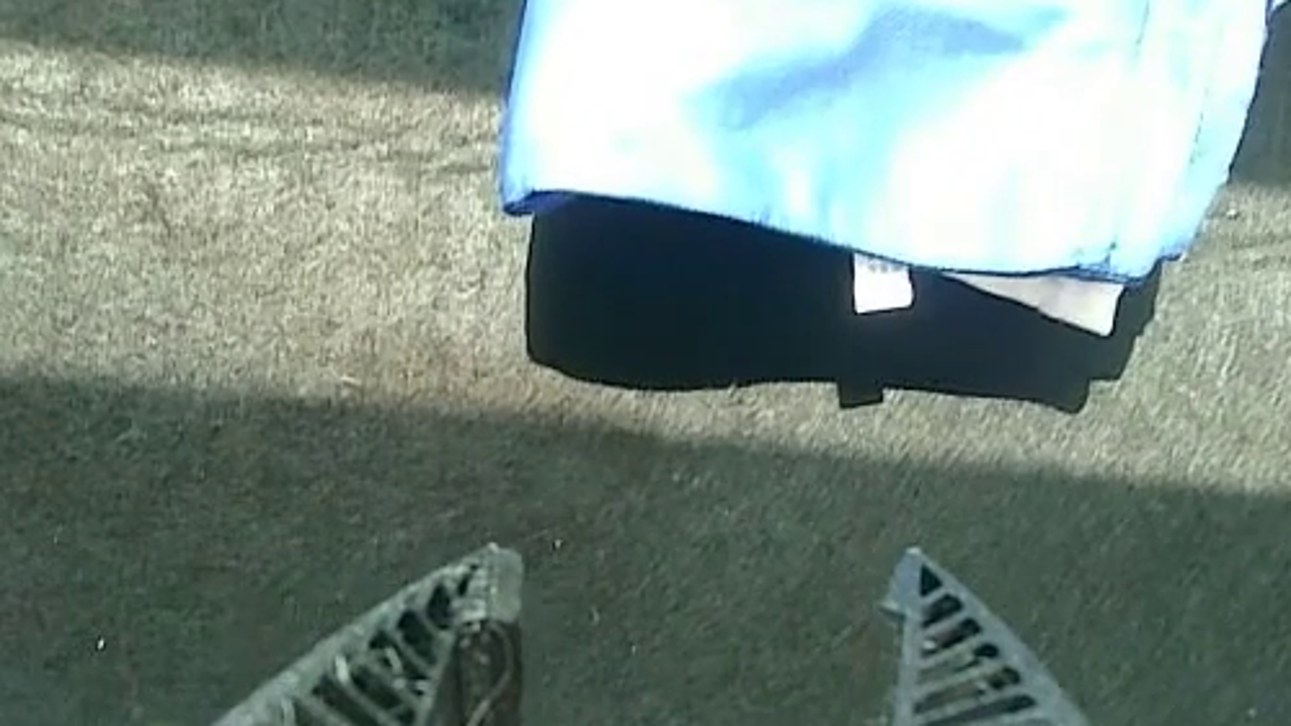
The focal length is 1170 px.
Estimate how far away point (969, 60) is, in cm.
27.6
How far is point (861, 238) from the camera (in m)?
0.274
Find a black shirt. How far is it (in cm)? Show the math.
Location: (773, 303)
Opposite edges: (525, 283), (1128, 356)
Span in the image = √((1128 - 525)² + (356 - 283)²) = 607 px
Actual span ≈ 17.3 cm
Distance = focal length × actual span / span in the image = 1170 × 17.3 / 607 = 33.3 cm
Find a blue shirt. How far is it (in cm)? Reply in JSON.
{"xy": [871, 32], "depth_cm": 27.0}
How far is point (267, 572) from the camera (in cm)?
28.8
